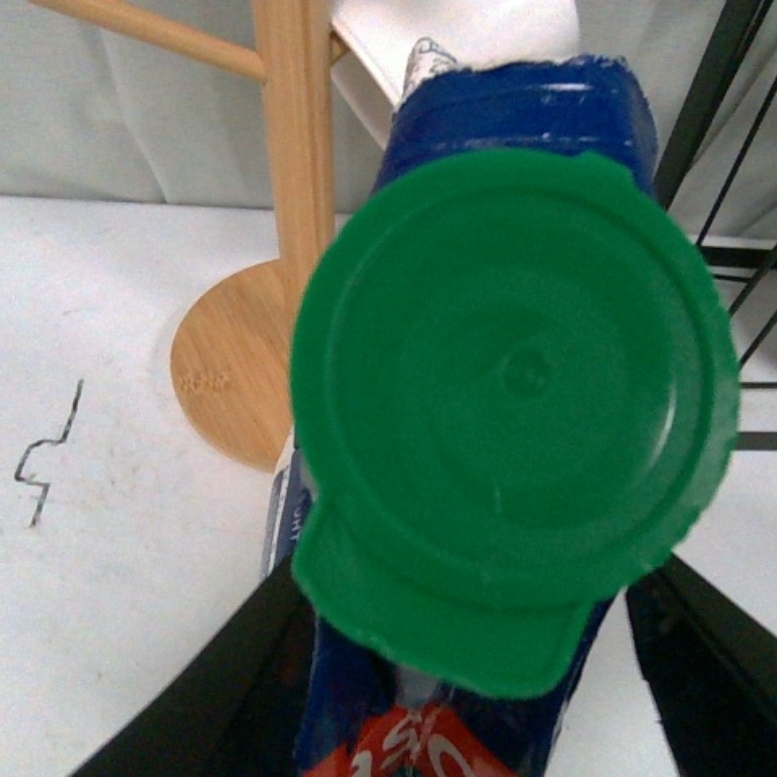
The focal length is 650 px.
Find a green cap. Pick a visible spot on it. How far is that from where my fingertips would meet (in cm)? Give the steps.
Where the fingertips would meet: at (465, 535), depth ~ 10.2 cm
Green cap: at (517, 373), depth ~ 5.6 cm
Forward = object depth - fingertip depth = 5.6 - 10.2 = -4.6 cm
Right of the fingertips ~ 0.0 cm
Down from the fingertips ~ -2.4 cm
Distance = sqrt(forward**2 + right**2 + down**2) = sqrt((-4.6)**2 + 0.0**2 + (-2.4)**2) = 5.2 cm
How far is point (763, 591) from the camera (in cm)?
25.2
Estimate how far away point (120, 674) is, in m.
0.22
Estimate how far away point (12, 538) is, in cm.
24.4
